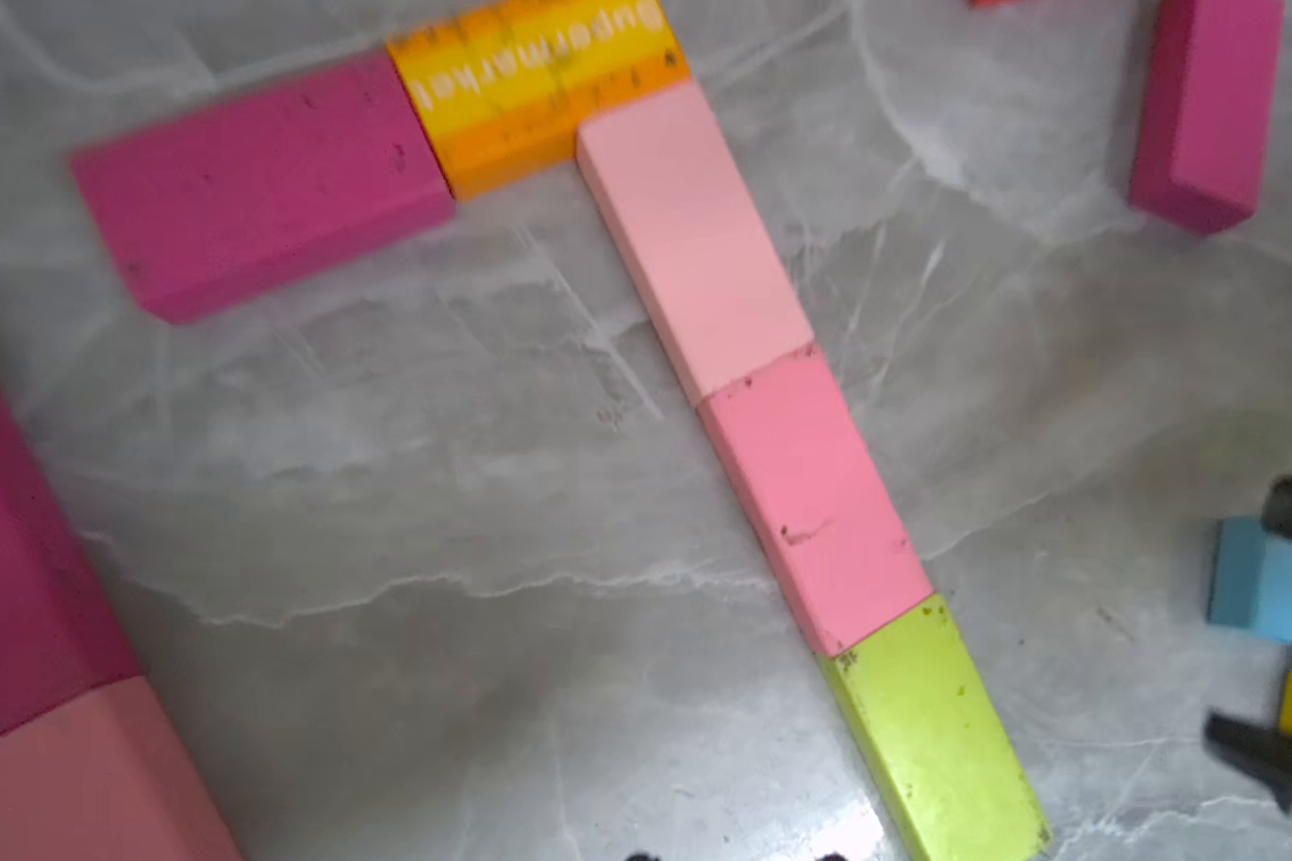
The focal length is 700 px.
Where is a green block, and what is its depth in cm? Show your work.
Position in the image: (936, 748)
Opposite edges: (877, 786), (1004, 727)
Apparent span = √((1004 - 877)² + (786 - 727)²) = 140 px
Actual span ≈ 3.2 cm
Distance = focal length × actual span / apparent span = 700 × 3.2 / 140 = 16.0 cm
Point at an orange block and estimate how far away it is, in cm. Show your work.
Position in the image: (539, 71)
Opposite edges: (421, 124), (668, 23)
Apparent span = √((668 - 421)² + (124 - 23)²) = 267 px
Actual span ≈ 5.7 cm
Distance = focal length × actual span / apparent span = 700 × 5.7 / 267 = 14.9 cm
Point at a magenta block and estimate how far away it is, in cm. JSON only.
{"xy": [260, 177], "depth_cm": 13.3}
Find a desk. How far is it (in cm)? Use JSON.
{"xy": [410, 539], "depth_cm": 14.9}
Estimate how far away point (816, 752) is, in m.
0.17
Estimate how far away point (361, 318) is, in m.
0.15
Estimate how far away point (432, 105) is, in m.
0.14
